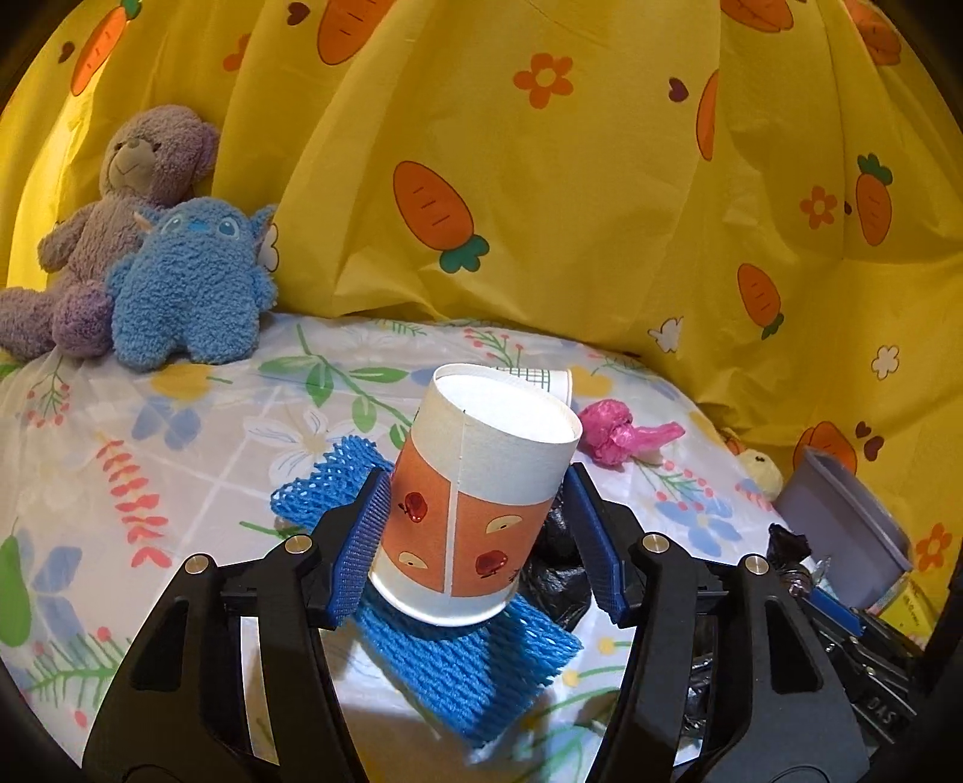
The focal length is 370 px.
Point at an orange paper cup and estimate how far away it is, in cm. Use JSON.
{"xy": [489, 447], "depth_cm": 9.7}
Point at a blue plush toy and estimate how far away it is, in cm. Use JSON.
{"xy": [195, 289], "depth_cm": 25.9}
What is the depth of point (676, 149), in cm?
30.1
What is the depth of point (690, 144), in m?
0.29
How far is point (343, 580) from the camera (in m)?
0.07
